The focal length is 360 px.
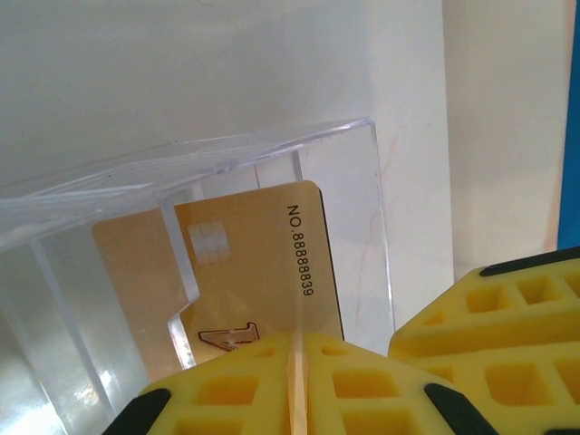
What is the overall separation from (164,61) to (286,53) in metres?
0.073

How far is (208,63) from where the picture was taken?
5.26 inches

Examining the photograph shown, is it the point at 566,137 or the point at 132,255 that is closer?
the point at 132,255

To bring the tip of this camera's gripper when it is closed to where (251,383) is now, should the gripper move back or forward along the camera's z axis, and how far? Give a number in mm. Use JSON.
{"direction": "back", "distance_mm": 23}

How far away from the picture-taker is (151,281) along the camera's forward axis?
0.298 ft

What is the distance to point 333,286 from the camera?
0.299 feet

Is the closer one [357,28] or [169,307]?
[169,307]

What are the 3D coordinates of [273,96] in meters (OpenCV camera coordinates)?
(-0.008, -0.056, 0.166)

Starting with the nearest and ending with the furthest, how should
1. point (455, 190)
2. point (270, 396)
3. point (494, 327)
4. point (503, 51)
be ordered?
1. point (270, 396)
2. point (494, 327)
3. point (503, 51)
4. point (455, 190)

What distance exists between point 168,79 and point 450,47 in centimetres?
45.8

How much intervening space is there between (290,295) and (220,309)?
19 mm

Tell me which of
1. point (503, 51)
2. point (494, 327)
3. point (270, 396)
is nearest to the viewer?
point (270, 396)

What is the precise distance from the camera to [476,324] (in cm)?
9.0

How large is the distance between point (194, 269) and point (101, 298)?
37mm

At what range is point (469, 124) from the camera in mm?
486

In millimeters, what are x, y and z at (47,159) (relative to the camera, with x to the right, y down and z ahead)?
(-63, -15, 92)

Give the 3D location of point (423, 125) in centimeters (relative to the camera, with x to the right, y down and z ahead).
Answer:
(13.9, -9.5, 37.0)

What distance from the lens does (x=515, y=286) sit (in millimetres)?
97

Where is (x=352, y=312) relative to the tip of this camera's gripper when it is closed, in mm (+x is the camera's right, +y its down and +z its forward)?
(43, 32, 157)

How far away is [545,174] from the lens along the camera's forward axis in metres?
0.464

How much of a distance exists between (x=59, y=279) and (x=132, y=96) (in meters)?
0.058

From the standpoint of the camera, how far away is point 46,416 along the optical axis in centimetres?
9.5

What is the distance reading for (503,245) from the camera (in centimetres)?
52.9

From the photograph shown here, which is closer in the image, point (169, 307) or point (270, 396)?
point (270, 396)

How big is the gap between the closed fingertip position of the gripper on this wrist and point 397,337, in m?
0.028

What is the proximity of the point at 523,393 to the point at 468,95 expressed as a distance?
482 mm

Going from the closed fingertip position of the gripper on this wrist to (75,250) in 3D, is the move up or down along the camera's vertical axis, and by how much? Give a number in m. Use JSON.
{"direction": "up", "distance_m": 0.025}
